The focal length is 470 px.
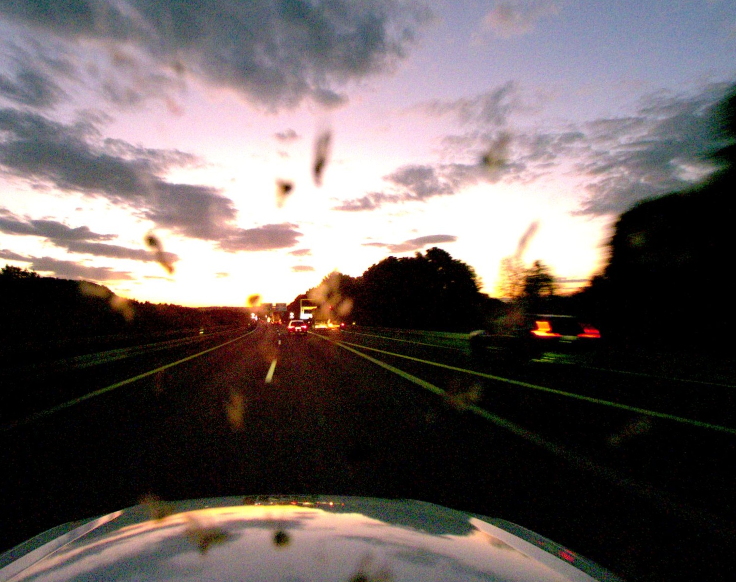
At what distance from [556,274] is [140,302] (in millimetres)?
30484

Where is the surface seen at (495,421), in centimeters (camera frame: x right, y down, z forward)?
(179, 186, 715)

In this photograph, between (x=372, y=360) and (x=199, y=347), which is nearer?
(x=372, y=360)

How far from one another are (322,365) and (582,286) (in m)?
20.9

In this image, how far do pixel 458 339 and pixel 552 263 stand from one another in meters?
13.0

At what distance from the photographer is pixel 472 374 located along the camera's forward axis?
12.9 metres

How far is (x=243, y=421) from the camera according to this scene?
678cm

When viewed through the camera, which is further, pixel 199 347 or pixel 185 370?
pixel 199 347

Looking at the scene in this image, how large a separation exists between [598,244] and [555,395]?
1967cm

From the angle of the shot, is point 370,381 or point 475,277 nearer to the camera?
point 370,381

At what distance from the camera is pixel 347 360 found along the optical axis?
1721 centimetres

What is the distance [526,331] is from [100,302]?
1431cm

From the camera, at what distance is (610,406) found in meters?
8.42

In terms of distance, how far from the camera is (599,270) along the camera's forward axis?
2696cm

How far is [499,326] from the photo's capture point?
54.9 feet

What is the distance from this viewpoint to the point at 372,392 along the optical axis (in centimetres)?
967

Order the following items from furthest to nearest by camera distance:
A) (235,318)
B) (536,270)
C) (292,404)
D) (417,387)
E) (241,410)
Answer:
(235,318) > (536,270) > (417,387) > (292,404) > (241,410)

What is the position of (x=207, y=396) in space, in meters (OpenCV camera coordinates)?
(-3.21, 2.10, 9.00)

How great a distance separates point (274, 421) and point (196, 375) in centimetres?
686

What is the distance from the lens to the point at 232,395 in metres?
9.12

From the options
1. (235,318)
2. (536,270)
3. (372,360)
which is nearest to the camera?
(372,360)

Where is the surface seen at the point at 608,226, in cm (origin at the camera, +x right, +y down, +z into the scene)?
(1155, -307, 2611)

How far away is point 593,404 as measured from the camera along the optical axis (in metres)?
8.71
